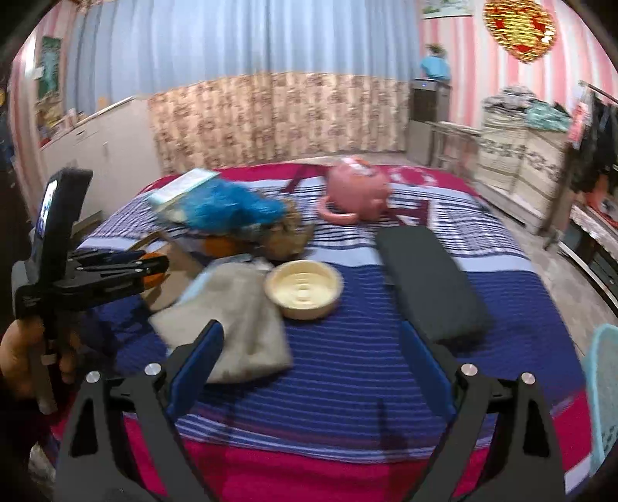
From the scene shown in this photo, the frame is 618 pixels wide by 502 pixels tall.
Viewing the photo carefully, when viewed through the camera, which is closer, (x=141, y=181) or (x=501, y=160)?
(x=501, y=160)

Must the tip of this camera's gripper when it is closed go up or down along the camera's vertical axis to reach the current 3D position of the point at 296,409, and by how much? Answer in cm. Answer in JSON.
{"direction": "down", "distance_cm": 6.5}

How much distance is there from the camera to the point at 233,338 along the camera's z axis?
0.424 feet

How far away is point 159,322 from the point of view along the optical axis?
12.3 cm

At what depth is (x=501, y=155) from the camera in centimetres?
130.9

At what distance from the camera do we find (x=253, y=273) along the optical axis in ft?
0.535

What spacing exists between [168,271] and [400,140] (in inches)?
120.39

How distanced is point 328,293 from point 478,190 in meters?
2.157

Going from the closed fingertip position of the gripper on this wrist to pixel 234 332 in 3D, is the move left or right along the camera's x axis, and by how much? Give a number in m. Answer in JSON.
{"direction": "left", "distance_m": 0.046}

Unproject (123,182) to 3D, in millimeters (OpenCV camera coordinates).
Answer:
(-1504, -570, 1411)

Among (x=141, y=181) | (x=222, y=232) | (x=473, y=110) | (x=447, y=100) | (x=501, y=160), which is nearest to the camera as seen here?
(x=222, y=232)

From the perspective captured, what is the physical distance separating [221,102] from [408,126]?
2.122 meters

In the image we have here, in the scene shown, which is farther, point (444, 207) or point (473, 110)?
point (473, 110)

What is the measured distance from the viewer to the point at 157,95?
4.905 feet

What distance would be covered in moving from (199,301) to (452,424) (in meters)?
0.150

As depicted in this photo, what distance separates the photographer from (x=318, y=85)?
6.599 feet

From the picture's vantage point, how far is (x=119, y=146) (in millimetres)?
1244

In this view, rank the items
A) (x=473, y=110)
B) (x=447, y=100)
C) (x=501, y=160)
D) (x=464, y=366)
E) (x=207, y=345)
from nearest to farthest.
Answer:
(x=464, y=366) < (x=207, y=345) < (x=501, y=160) < (x=473, y=110) < (x=447, y=100)

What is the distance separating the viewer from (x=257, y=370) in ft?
0.424

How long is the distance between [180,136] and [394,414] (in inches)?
97.42

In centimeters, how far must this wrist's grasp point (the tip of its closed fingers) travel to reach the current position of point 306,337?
5.6

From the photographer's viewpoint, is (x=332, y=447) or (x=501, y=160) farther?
(x=501, y=160)

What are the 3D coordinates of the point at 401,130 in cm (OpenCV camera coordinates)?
(113.4, -152.9, 251.9)

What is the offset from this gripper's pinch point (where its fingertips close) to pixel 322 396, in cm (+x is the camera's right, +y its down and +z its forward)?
(0.7, 5.8, 0.8)

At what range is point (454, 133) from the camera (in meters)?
1.973

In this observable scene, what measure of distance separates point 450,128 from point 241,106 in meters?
2.054

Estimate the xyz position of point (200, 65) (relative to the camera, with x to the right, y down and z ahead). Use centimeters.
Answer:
(-100.7, -172.7, 149.0)
